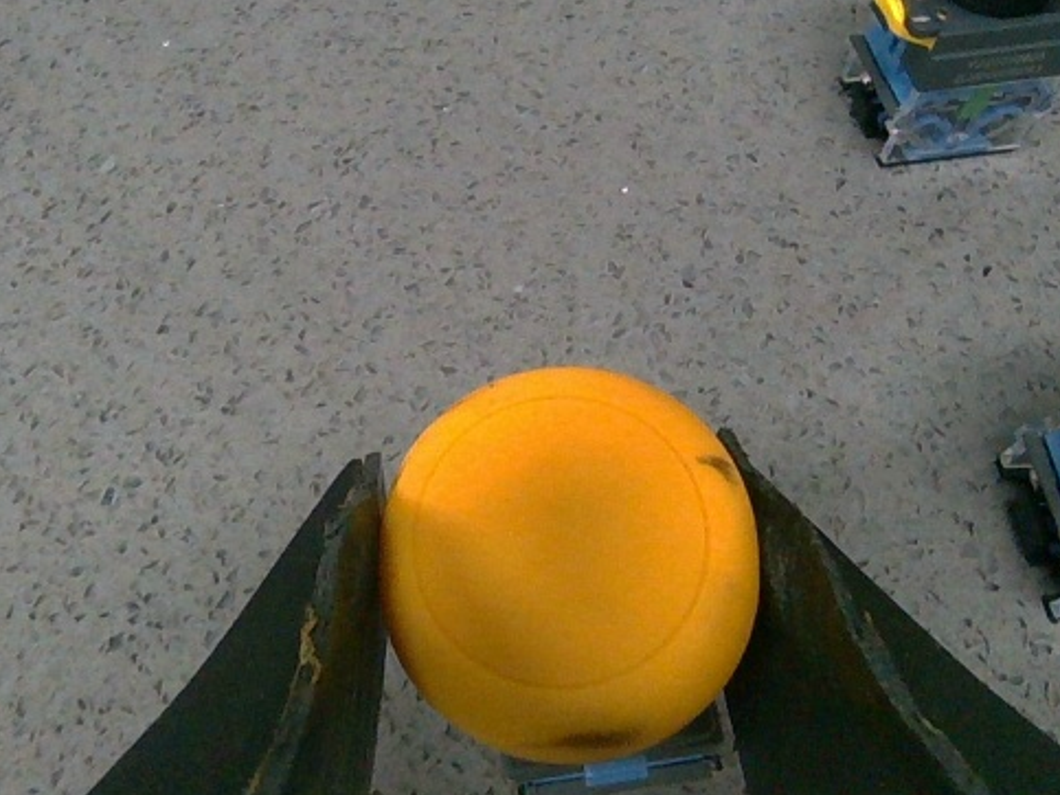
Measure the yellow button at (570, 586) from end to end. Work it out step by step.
Actual size ≈ 3.7 cm
Endpoints: (570, 370), (570, 763)
Size in the image = 763 - 370 = 393 px
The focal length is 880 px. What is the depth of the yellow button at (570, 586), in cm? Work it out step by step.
Distance from the camera = focal length × actual size / size in the image = 880 × 3.7 / 393 = 8.3 cm
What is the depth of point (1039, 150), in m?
0.20
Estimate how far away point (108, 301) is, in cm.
19.8
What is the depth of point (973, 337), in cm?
17.6
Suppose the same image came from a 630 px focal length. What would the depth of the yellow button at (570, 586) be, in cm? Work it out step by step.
Distance from the camera = focal length × actual size / size in the image = 630 × 3.7 / 393 = 5.9 cm
